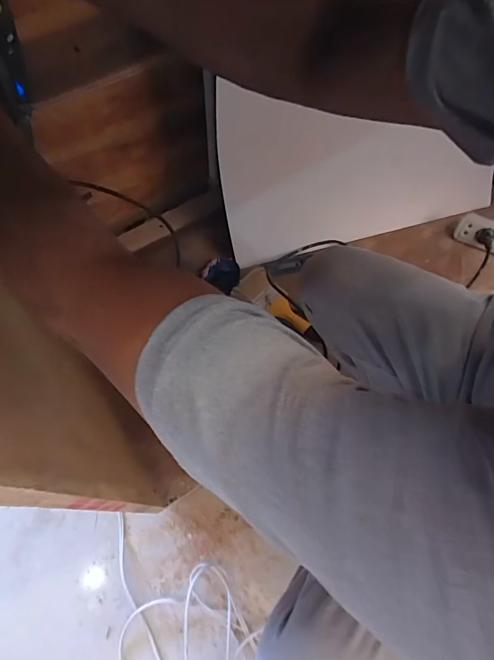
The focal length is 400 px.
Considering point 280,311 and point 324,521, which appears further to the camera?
point 280,311

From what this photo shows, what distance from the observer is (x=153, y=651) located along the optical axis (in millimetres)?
627

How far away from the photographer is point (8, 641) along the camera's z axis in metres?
0.63

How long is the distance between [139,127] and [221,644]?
0.91 m

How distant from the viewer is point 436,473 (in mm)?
121

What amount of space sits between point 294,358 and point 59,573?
2.457ft

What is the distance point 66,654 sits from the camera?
0.62 m

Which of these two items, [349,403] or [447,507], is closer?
[447,507]

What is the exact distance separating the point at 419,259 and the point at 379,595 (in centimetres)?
82.9

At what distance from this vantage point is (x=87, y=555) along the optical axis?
2.276 feet

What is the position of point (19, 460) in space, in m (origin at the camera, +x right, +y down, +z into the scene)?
(-0.148, 0.085, 0.252)

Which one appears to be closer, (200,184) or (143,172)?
(143,172)

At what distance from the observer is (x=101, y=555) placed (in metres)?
0.69

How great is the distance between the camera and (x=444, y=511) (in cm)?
11.4

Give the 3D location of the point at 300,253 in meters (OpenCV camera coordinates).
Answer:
(0.112, -0.159, 0.844)

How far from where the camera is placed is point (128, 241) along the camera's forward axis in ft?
2.81

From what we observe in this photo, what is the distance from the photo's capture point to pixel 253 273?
813mm

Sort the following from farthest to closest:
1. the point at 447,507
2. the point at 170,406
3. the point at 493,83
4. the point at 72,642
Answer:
1. the point at 72,642
2. the point at 493,83
3. the point at 170,406
4. the point at 447,507

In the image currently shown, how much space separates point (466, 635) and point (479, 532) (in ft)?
0.09

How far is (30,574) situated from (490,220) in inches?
43.13

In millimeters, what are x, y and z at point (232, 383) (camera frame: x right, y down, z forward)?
(-6, 22, 162)

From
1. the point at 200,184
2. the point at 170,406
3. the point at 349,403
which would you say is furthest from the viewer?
the point at 200,184

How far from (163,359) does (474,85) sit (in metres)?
0.26
